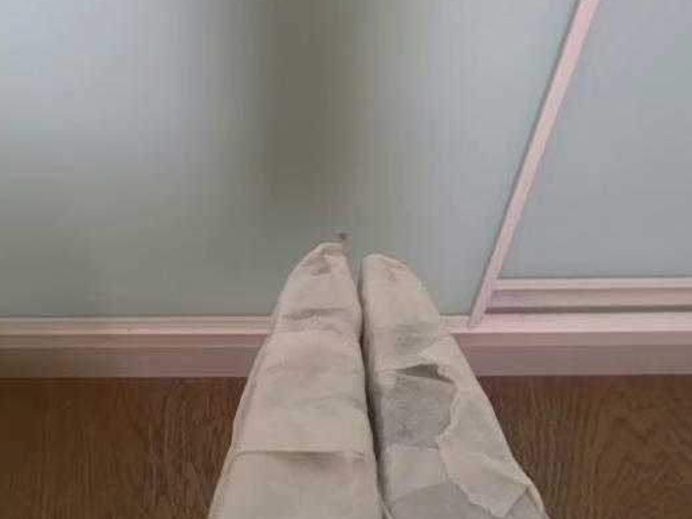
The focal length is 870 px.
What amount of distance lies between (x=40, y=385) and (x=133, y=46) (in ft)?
1.450

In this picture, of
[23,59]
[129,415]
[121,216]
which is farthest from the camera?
[129,415]

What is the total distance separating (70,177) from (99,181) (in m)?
0.022

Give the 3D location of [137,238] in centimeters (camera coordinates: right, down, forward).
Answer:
(-17.5, -1.7, 71.5)

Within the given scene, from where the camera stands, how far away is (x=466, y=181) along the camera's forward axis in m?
0.681

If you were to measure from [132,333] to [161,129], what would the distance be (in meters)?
0.274

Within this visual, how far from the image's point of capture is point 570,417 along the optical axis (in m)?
0.892

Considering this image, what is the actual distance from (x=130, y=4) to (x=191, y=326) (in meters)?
0.368

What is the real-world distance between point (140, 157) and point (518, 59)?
0.274 metres

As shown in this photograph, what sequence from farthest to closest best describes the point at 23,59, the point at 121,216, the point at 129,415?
the point at 129,415 > the point at 121,216 > the point at 23,59

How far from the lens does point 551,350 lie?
2.889ft

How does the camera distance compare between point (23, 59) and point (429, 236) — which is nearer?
point (23, 59)

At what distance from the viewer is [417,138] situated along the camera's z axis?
0.639 meters

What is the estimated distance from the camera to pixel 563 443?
875mm

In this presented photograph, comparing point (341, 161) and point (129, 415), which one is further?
point (129, 415)

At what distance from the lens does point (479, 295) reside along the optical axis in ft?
2.636

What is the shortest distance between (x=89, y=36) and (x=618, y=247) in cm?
47.1

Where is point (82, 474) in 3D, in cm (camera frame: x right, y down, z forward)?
(-25.6, 20.8, 80.7)

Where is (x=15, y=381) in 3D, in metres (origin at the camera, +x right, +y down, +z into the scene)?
(-0.342, 0.126, 0.859)

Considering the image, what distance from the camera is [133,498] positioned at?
2.620 feet

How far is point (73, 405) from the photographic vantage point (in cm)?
84.8

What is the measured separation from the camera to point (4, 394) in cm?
84.9
